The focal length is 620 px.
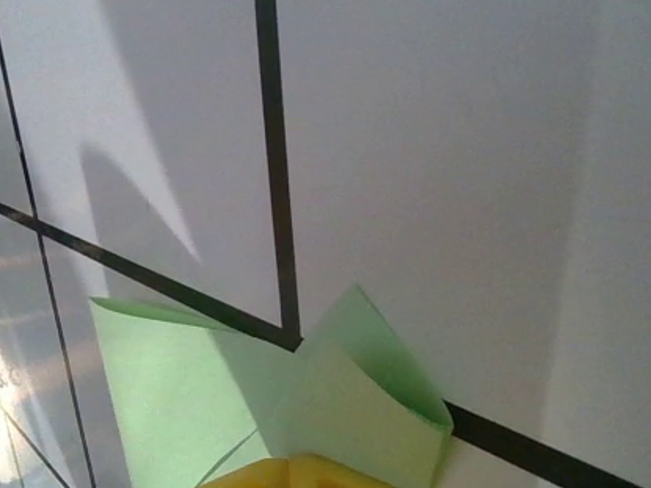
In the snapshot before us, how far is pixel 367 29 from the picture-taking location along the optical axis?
0.06 meters

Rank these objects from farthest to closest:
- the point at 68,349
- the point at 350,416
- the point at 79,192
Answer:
1. the point at 68,349
2. the point at 79,192
3. the point at 350,416

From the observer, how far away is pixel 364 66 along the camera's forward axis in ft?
0.21

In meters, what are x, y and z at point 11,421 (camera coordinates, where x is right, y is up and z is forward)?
(-0.132, -0.075, 0.248)

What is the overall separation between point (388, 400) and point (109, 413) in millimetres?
103

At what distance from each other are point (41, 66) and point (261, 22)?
0.07m

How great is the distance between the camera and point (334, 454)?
0.09 meters

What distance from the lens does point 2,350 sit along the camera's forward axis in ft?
0.74

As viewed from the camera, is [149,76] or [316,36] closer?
[316,36]

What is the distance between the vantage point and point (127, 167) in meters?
0.11

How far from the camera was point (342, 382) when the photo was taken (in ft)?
0.27

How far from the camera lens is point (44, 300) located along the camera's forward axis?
167 millimetres

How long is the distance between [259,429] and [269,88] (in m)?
0.05

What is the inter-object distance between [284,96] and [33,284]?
128 millimetres

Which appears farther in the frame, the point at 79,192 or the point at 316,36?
the point at 79,192

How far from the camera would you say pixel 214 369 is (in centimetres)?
10.3

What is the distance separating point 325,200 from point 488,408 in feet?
0.10

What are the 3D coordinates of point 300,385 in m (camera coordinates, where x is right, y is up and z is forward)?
(-0.004, -0.020, 0.088)

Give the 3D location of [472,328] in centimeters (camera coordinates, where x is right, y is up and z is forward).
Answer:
(1.5, -0.9, 6.3)

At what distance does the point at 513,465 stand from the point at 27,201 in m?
0.14

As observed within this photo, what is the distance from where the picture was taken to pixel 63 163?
0.430 feet

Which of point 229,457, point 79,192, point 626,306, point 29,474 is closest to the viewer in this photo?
point 626,306
